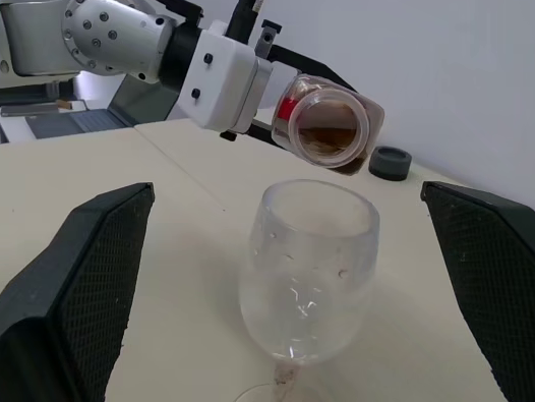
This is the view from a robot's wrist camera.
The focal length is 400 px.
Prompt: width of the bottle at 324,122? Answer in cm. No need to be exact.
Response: 6 centimeters

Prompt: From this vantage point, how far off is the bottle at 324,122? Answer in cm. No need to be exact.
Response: 21 centimeters

